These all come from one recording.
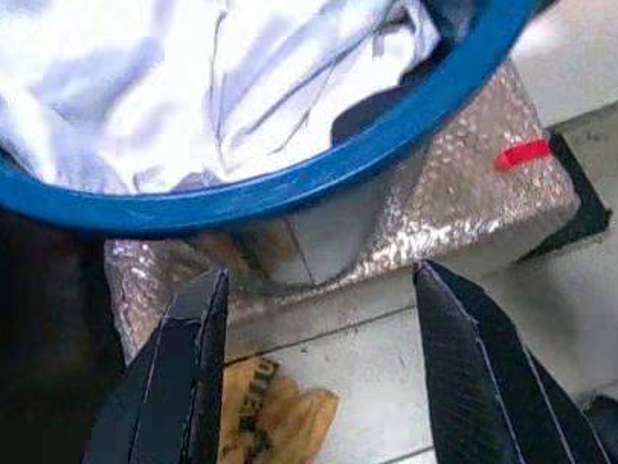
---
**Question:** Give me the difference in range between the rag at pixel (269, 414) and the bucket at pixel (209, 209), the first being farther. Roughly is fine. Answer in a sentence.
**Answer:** The rag at pixel (269, 414) is farther from the camera than the bucket at pixel (209, 209) by 48 centimetres.

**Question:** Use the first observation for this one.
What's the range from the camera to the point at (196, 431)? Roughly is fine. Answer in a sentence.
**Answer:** Relative to the camera, the point at (196, 431) sits at a depth of 8 centimetres.

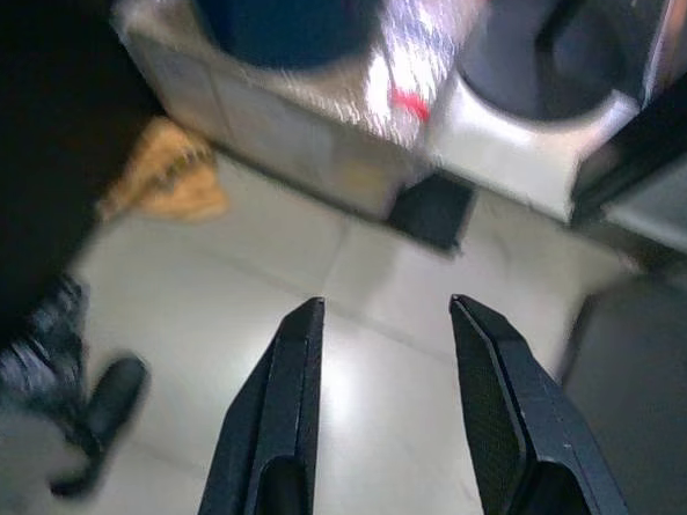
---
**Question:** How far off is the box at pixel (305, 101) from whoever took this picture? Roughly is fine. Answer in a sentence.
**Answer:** The box at pixel (305, 101) is at a depth of 53 centimetres.

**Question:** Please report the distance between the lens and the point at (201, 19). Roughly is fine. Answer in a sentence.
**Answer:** Looking through the camera, the point at (201, 19) is about 50 centimetres away.

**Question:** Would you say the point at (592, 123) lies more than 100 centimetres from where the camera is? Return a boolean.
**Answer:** False

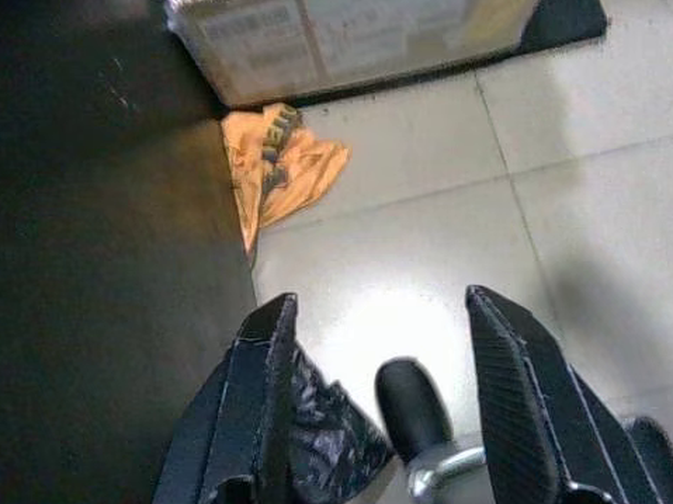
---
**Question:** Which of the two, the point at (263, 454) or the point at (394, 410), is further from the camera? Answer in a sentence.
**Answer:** Measured from the camera, the farther of the point at (263, 454) and the point at (394, 410) is the point at (394, 410).

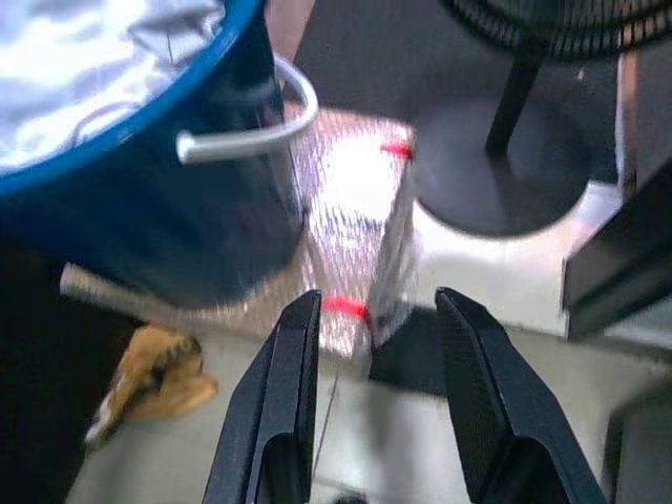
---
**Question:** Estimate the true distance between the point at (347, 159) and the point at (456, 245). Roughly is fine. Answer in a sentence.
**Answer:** The straight-line distance between the point at (347, 159) and the point at (456, 245) is 29 centimetres.

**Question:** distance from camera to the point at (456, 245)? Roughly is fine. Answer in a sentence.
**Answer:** From where the picture was taken, the point at (456, 245) is about 69 centimetres away.

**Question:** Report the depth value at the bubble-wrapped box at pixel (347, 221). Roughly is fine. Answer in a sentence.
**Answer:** In this image, the depth of the bubble-wrapped box at pixel (347, 221) is roughly 46 centimetres.

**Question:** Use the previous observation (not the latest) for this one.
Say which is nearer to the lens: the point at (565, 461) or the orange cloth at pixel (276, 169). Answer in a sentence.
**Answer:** From the camera's viewpoint, the closer of the point at (565, 461) and the orange cloth at pixel (276, 169) is the point at (565, 461).

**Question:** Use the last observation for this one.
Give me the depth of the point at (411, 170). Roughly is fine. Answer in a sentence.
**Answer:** Measured from the camera, the point at (411, 170) is 50 centimetres away.

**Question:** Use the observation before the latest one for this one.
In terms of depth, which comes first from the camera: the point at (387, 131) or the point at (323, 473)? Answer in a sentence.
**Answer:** Between the point at (387, 131) and the point at (323, 473), the lens is nearest to the point at (323, 473).

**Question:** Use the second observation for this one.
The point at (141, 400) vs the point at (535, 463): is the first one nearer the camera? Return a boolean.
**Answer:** False

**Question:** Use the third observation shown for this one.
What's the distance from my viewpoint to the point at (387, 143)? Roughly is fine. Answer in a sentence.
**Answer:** Measured from the camera, the point at (387, 143) is 73 centimetres away.

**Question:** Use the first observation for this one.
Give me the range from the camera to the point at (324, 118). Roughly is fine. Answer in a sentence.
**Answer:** The distance between the lens and the point at (324, 118) is 31 centimetres.

